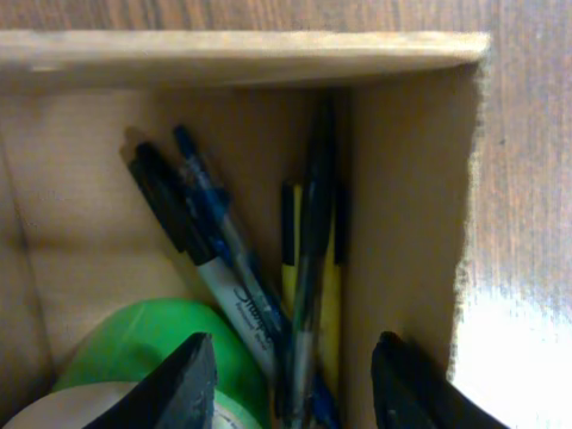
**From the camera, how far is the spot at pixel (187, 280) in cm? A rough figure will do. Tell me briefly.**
It's 17 centimetres away.

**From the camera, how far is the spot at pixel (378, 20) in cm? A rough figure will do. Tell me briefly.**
It's 14 centimetres away.

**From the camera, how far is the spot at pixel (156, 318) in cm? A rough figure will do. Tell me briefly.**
It's 16 centimetres away.

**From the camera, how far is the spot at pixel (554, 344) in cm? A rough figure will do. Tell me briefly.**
It's 20 centimetres away.

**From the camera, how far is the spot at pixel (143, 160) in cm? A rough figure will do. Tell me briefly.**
It's 15 centimetres away.

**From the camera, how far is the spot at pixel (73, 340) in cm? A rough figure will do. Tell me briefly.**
It's 17 centimetres away.

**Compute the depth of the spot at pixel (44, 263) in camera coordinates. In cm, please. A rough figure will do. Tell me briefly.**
I'd estimate 16 centimetres.

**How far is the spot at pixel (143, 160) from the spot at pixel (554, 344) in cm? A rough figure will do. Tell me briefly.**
Close to 22 centimetres.

